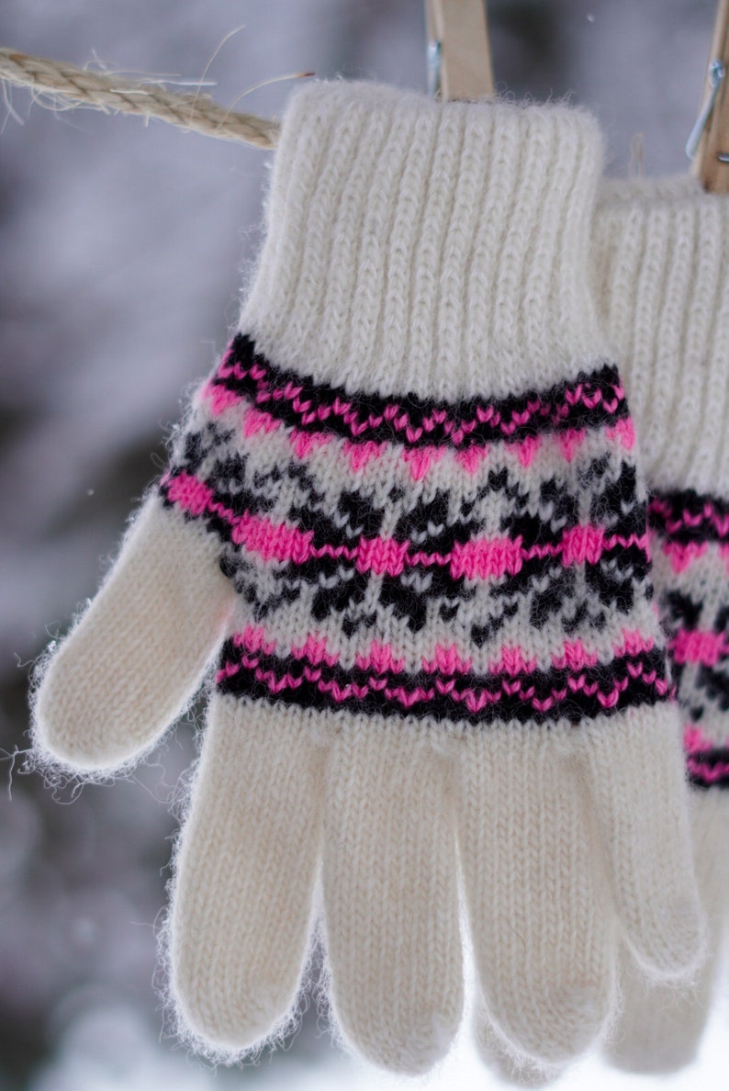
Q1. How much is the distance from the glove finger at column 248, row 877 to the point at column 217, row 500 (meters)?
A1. 0.083 m.

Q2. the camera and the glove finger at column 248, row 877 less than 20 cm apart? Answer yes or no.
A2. No.

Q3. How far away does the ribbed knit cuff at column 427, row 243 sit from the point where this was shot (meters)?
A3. 0.276 m.

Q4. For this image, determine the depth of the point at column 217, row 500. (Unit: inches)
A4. 11.0 in.

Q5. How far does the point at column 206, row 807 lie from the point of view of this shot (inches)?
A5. 10.9 in.

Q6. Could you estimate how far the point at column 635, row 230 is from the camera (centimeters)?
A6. 28.3 cm.

